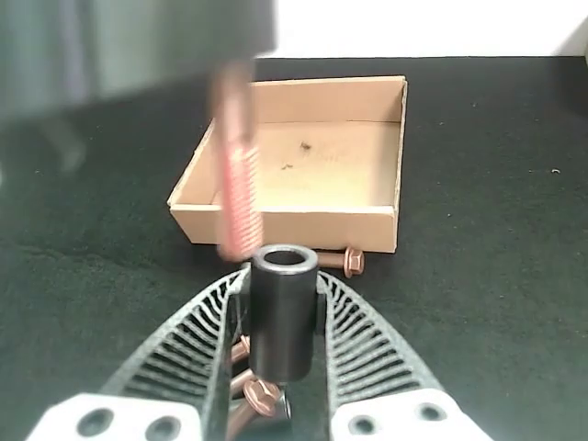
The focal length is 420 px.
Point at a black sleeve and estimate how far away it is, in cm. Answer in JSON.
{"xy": [283, 322], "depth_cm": 11.6}
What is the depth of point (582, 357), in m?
0.224
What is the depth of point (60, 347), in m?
0.298
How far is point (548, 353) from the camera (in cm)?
23.0
